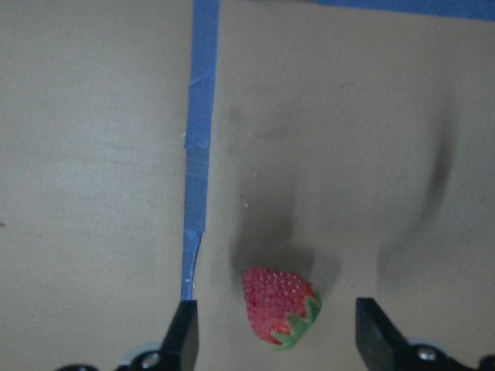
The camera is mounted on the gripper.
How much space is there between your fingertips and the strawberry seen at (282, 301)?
about 0.9 centimetres
